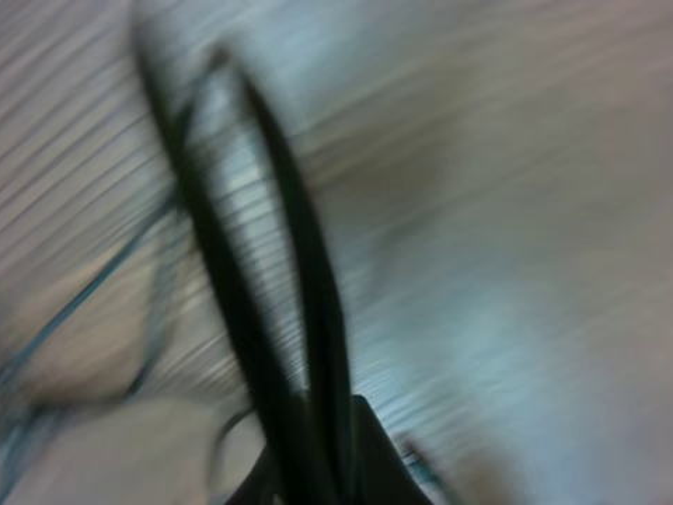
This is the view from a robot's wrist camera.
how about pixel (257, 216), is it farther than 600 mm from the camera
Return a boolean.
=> False
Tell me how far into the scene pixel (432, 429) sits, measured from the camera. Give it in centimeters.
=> About 29.1 cm from the camera.
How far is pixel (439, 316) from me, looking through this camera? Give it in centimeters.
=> It's about 26.6 cm away.
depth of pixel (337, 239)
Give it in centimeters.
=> Somewhere near 24.9 cm.
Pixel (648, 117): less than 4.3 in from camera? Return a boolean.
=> False
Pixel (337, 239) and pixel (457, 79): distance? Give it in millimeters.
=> I'd say 102 mm.
